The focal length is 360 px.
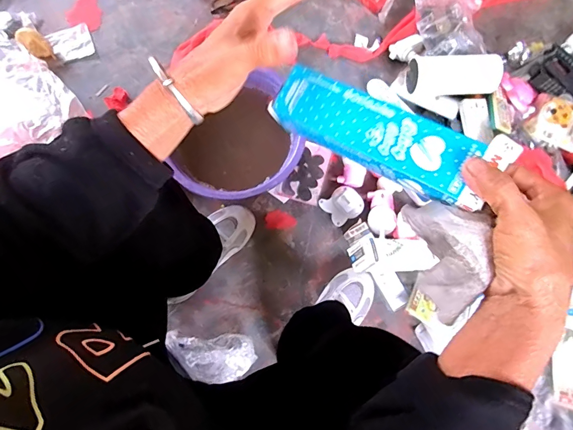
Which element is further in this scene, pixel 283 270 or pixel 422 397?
pixel 283 270

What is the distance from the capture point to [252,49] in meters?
0.244

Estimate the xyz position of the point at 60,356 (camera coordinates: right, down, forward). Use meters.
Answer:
(-0.144, 0.090, 0.232)

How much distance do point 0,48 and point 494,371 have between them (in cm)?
106.4

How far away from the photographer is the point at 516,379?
0.780 ft

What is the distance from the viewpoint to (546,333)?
9.28 inches

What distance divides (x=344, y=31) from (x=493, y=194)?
0.771m

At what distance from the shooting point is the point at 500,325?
254mm

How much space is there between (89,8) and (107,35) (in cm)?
8.4

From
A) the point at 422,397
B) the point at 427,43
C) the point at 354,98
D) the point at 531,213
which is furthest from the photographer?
the point at 427,43

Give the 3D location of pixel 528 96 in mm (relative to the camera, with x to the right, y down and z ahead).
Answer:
(535, -263, 805)

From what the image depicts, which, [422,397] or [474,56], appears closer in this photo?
[422,397]

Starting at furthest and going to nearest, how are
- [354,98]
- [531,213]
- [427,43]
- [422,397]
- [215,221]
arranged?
[427,43] > [215,221] > [354,98] > [422,397] > [531,213]

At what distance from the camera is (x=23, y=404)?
0.614 ft

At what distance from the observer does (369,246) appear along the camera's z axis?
67.5 centimetres

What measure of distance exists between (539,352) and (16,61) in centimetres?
103.9

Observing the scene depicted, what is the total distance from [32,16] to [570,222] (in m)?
1.100

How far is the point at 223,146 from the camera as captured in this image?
0.853 m

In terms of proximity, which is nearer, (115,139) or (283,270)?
(115,139)

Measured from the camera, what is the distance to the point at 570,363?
2.088 ft

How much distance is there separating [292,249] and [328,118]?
1.681 feet

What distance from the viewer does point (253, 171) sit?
889 millimetres

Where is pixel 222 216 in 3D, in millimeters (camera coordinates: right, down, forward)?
(-132, 4, 751)
